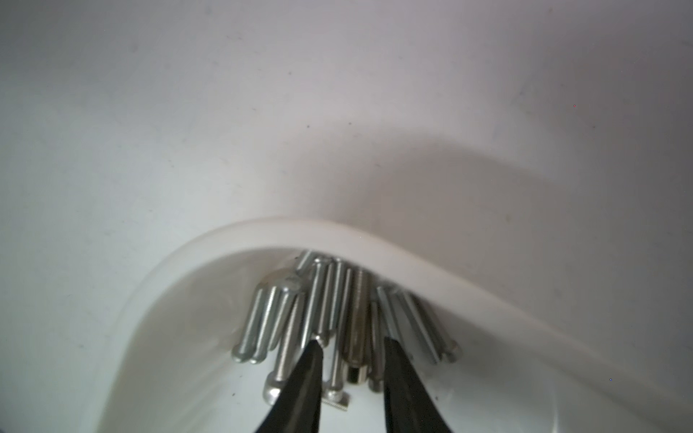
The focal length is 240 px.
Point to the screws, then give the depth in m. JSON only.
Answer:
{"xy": [326, 299], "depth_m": 0.105}

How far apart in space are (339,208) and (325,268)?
26 mm

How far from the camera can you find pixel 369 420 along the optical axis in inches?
4.42

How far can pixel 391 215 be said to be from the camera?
0.109 m

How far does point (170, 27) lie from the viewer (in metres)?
0.121

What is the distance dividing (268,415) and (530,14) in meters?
0.160

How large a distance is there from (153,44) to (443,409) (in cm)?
21.4

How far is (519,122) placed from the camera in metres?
0.100

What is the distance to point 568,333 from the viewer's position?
100 millimetres

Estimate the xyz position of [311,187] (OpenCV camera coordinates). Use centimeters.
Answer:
(-1.6, -1.2, 11.3)

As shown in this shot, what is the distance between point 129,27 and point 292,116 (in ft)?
0.323

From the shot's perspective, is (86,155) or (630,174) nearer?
(630,174)

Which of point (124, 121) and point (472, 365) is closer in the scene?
point (472, 365)

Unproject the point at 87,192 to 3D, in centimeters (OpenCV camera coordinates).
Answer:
(-14.0, -1.2, 13.1)

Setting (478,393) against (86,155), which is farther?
(86,155)

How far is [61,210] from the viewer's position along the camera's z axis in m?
0.134

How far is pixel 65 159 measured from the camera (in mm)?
133

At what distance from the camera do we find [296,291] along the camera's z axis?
10.7 centimetres
